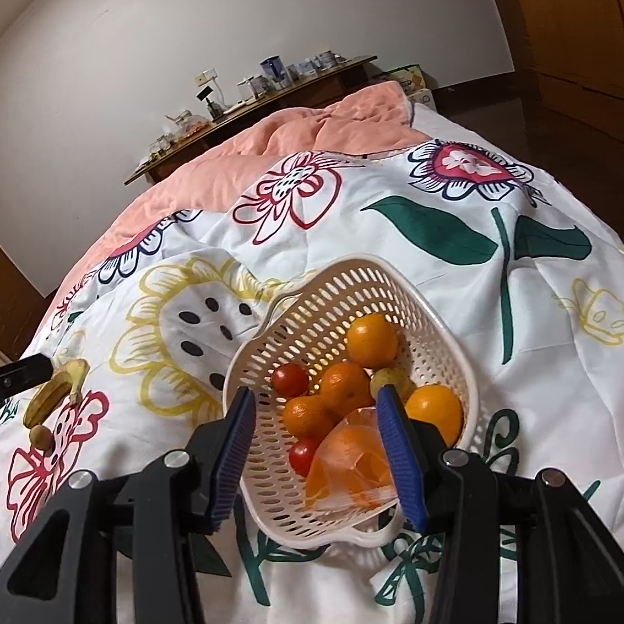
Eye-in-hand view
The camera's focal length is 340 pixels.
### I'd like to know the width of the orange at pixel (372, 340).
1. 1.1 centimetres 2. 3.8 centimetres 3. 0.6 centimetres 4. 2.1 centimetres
2. 3.8 centimetres

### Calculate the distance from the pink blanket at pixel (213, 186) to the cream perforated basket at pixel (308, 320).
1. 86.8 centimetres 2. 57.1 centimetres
2. 57.1 centimetres

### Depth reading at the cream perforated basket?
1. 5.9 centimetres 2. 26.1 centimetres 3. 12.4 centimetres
2. 26.1 centimetres

